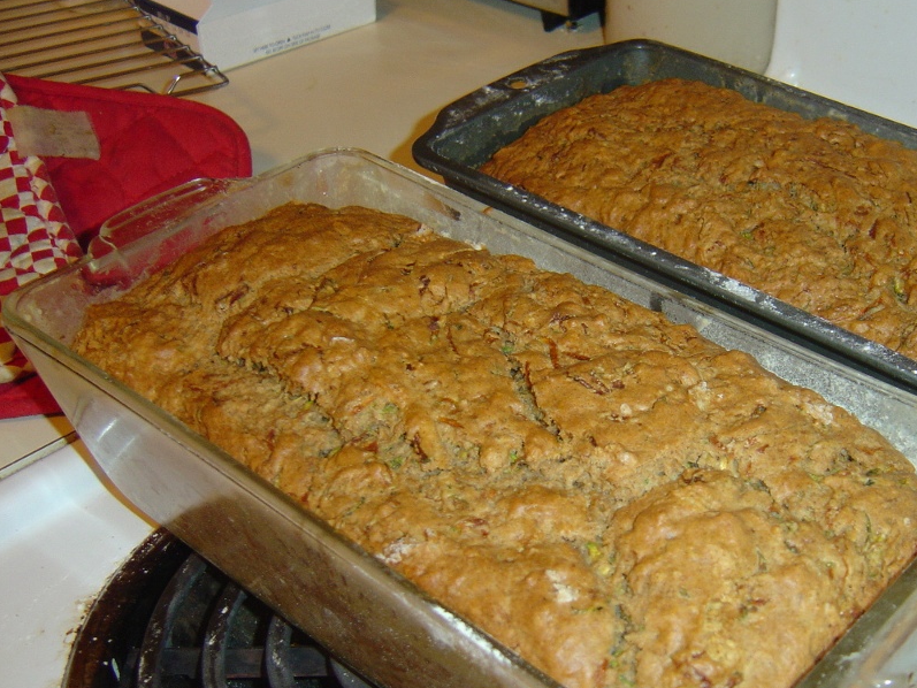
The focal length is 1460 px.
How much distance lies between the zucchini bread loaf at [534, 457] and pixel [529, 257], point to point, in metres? approx. 0.090m
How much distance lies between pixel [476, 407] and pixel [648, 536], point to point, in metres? approx. 0.059m
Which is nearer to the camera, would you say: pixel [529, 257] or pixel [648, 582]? pixel [648, 582]
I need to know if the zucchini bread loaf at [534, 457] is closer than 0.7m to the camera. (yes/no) yes
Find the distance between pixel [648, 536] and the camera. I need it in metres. approx. 0.335m
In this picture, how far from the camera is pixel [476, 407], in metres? approx. 0.364m
